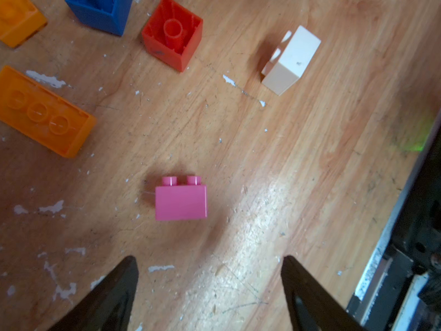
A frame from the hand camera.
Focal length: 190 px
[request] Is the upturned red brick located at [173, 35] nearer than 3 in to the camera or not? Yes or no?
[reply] No.
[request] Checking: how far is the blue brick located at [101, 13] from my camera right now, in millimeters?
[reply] 117
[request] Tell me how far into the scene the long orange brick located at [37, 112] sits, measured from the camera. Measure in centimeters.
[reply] 12
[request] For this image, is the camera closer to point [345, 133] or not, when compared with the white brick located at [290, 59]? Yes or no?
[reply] No.
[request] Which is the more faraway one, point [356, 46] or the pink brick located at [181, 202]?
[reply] point [356, 46]
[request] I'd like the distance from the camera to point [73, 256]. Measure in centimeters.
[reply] 13
